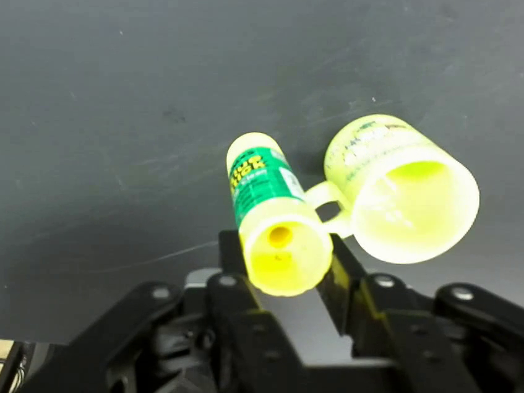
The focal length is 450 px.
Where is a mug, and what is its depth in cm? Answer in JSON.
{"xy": [403, 189], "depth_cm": 39.1}
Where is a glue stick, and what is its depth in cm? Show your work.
Location: (287, 246)
Endpoints: (236, 223), (309, 204)
Size in the image = sqrt((309 - 236)^2 + (223 - 204)^2) = 75 px
True size: about 2.8 cm
Depth = focal length * true size / size in the image = 450 * 2.8 / 75 = 16.8 cm
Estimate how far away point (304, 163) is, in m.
0.41
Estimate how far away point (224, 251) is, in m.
0.15
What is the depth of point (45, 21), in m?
0.36
